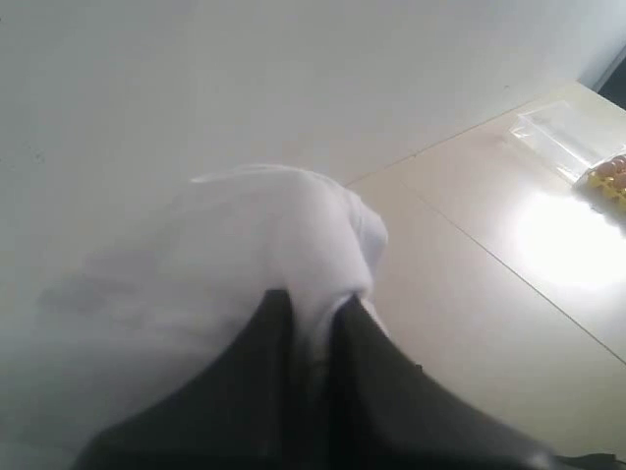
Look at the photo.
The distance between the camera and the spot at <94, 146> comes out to 46 cm.
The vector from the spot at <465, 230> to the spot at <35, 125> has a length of 80 cm.
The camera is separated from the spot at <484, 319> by 83 cm.
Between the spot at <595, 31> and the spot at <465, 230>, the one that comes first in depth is the spot at <465, 230>.
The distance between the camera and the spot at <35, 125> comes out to 40 cm.
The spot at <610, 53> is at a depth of 187 cm.
